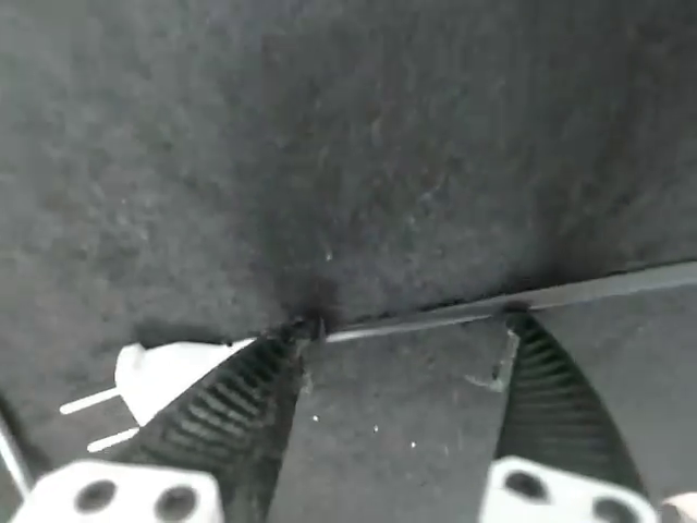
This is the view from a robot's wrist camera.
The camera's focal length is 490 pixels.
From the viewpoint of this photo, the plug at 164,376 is 12 cm away.
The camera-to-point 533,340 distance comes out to 11 cm.
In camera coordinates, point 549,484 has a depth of 7 cm.
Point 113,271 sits 10 cm from the camera.
